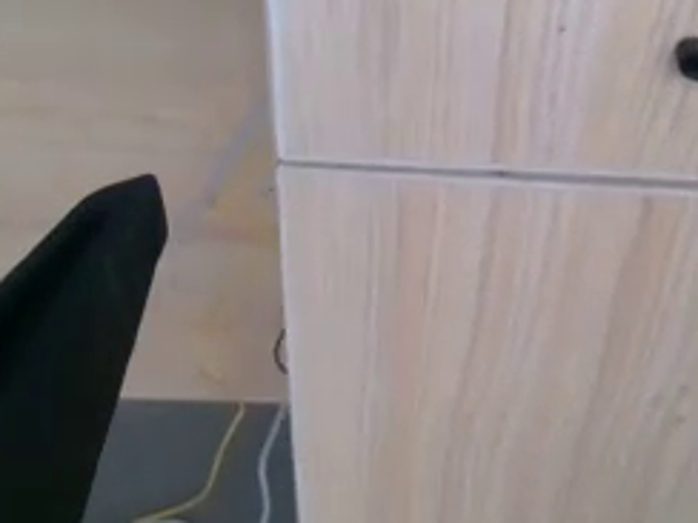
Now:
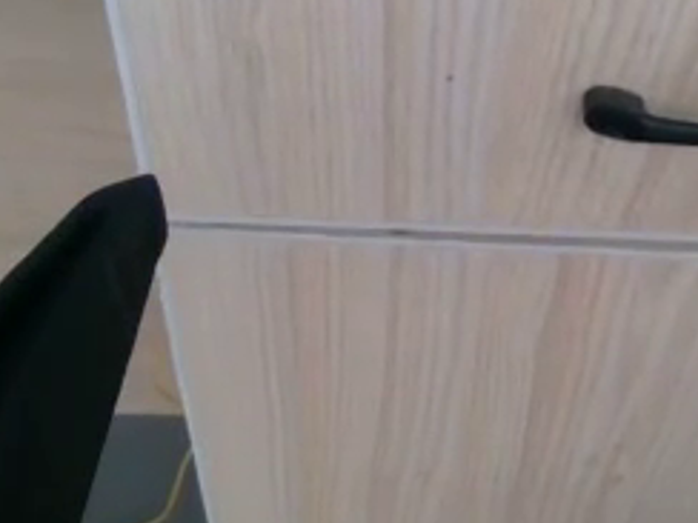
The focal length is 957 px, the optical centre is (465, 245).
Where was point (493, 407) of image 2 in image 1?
[569, 346]
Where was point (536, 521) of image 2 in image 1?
[598, 463]
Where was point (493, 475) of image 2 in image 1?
[563, 415]
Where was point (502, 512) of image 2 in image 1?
[567, 454]
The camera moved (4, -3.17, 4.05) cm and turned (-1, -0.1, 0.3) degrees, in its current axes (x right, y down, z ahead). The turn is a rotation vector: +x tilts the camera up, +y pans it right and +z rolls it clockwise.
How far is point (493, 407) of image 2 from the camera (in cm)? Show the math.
Match in image 1: (569, 346)
Lens distortion: small
Corrected for the turn = (569, 346) rotated by (1, 0.1, -0.3) degrees = (571, 329)
Shift in x = 571 − 493 = 78 px
Pixels from centre = 571 − 465 = 106 px
Depth = (focal length × move right − pixels from centre × move ahead) ÷ shift = (957 × 4 − 106 × 4.05) ÷ 78 = (3828 − 429.3) ÷ 78 = 3398.7 ÷ 78 = 43.6 cm
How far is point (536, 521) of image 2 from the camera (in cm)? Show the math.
Match in image 1: (598, 463)
Lens distortion: small
Corrected for the turn = (598, 463) rotated by (1, 0.1, -0.3) degrees = (600, 445)
Shift in y = 445 − 521 = -76 px
Pixels from centre = 445 − 245 = 200 px
Depth = (focal length × move down − pixels from centre × move ahead) ÷ shift = (957 × (-3.17) − 200 × 4.05) ÷ (-76) = (-3033.69 − 810) ÷ (-76) = -3843.69 ÷ (-76) = 50.6 cm
